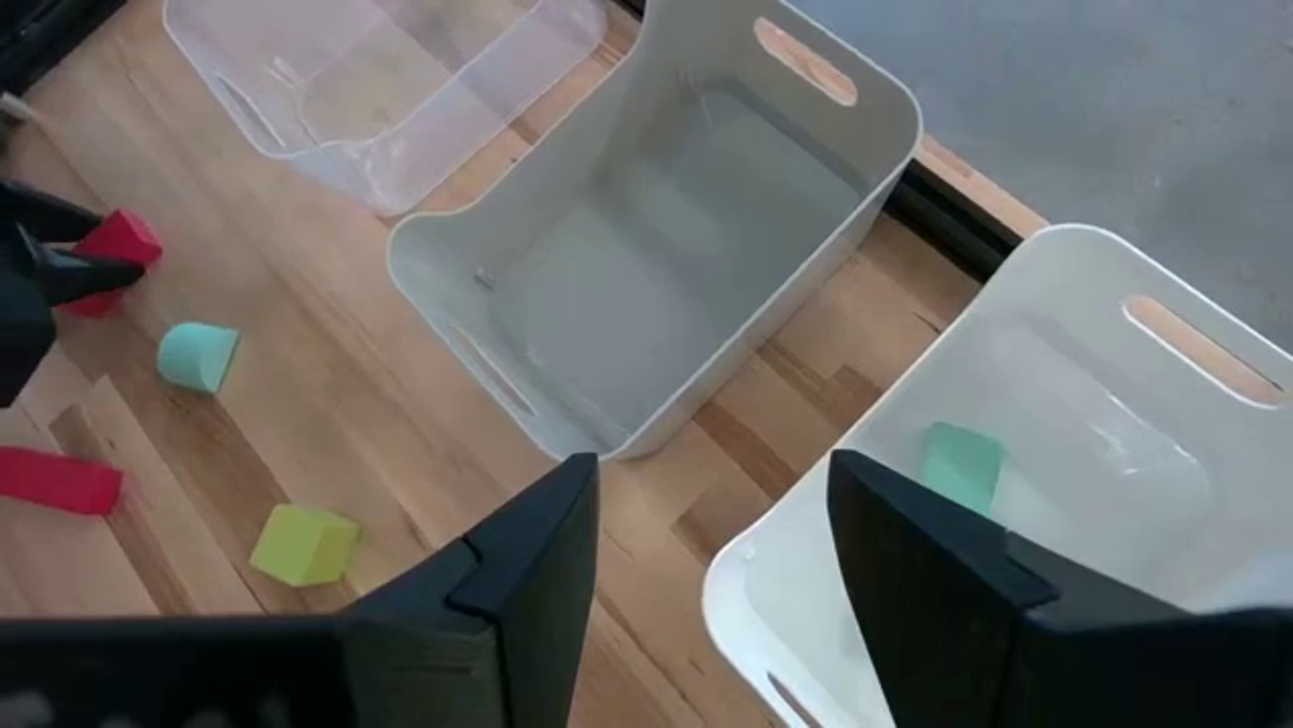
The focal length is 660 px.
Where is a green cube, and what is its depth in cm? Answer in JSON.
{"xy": [962, 453], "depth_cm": 27.9}
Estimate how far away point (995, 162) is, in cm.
124.8
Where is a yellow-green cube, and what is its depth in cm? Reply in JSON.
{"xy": [308, 542], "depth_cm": 30.4}
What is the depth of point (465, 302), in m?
0.329
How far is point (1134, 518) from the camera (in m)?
0.274
